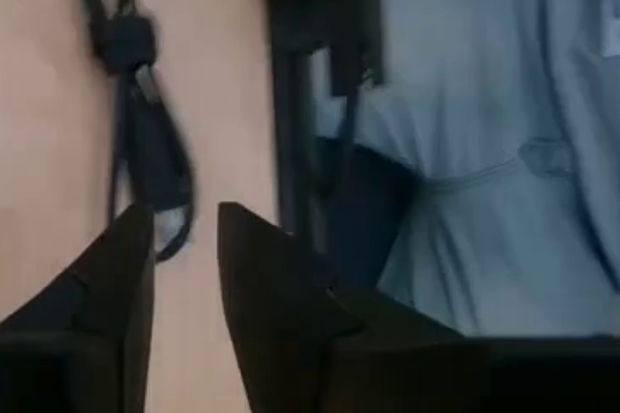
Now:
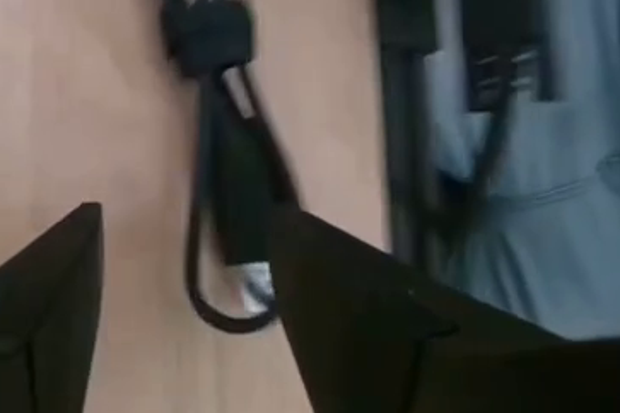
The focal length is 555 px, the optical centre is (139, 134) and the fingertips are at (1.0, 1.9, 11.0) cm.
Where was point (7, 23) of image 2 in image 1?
out of view
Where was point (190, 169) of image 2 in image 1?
[113, 143]
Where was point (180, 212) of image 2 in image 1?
[103, 175]
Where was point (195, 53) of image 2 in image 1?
[113, 57]
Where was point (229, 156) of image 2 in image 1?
[140, 136]
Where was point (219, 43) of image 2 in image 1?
[130, 50]
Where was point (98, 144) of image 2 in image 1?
[40, 126]
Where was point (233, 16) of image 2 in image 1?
[140, 29]
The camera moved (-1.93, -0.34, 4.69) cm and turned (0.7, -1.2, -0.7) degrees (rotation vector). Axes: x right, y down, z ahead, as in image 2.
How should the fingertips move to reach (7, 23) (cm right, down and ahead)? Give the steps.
Same point in image 1: out of view, so can't triangulate
Estimated depth ~ 13.7 cm
Right of the camera = (x - centre x) * depth / focal length = (7 - 139) * 13.7 / 555 = -3.3 cm
Down from the camera = (y - centre y) * depth / focal length = (23 - 134) * 13.7 / 555 = -2.7 cm
From the fingertips = (right, down, depth) - fingertips = (-3.3, -2.7, 13.7) - (1.0, 1.9, 11.0) = (-4.3, -4.6, 2.7) cm
Between the fingers? no
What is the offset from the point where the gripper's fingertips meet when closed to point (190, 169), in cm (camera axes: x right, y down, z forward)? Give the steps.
Same point in image 1: (113, 143)
Lens distortion: small
With the camera's turn undone = (113, 143) rotated by (-0.7, 1.2, 0.7) degrees = (124, 150)
Disparity in x = 124 - 190 = -66 px
Pixels from centre = 124 - 139 = -15 px
Depth = (focal length * move right - pixels from centre * move ahead) / disparity = (555 * (-1.93) - (-15) * 4.69) / (-66) = (-1071.15 - (-70.35)) / (-66) = -1000.8 / (-66) = 15.2 cm
Right of the camera = (x - centre x) * depth / focal length = (190 - 139) * 15.2 / 555 = 1.4 cm
Down from the camera = (y - centre y) * depth / focal length = (169 - 134) * 15.2 / 555 = 1.0 cm
From the fingertips = (right, down, depth) - fingertips = (1.4, 1.0, 15.2) - (1.0, 1.9, 11.0) = (0.4, -0.9, 4.2) cm
Between the fingers? no
